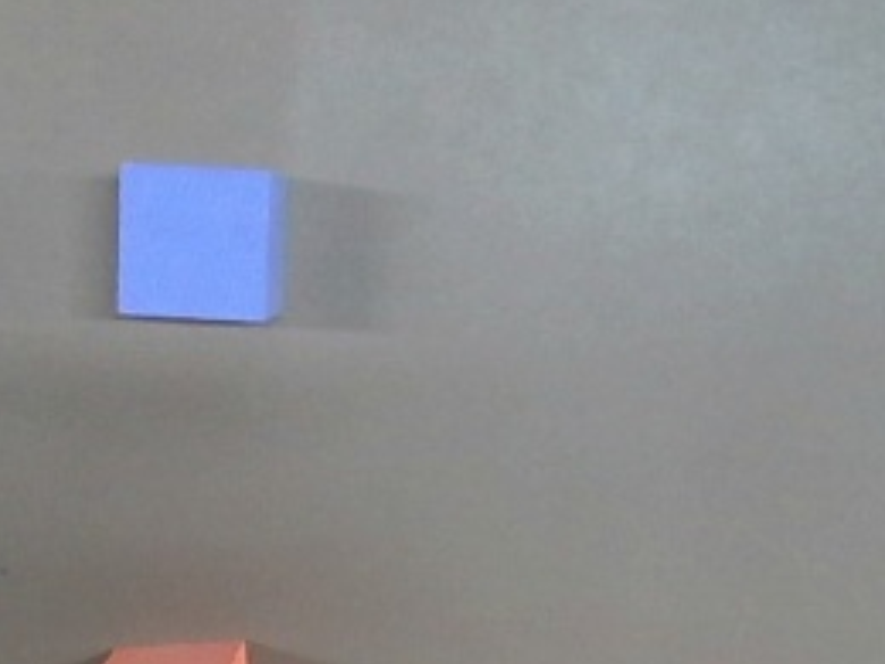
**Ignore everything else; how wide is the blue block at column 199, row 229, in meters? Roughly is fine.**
I'd estimate 0.06 meters.

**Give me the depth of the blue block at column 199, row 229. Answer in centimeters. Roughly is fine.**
Somewhere near 52 centimeters.

